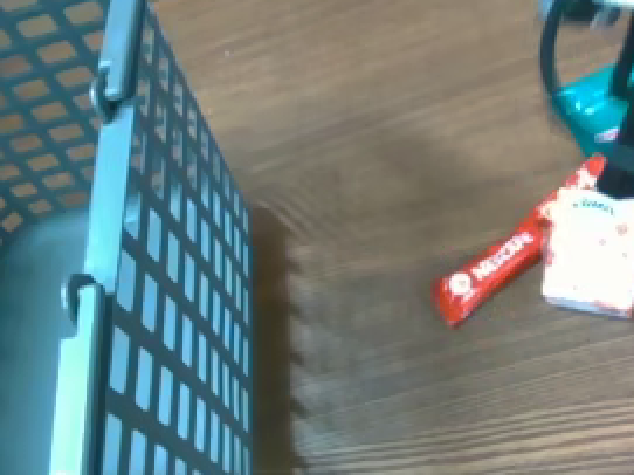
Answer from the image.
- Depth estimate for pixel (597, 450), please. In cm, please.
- 45.6 cm.
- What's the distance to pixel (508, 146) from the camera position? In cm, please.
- 57.5 cm.
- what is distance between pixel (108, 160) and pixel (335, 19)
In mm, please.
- 428 mm.
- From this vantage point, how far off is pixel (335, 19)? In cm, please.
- 69.8 cm.
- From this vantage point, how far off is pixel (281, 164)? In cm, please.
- 63.4 cm.
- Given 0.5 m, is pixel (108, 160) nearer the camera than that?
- Yes.
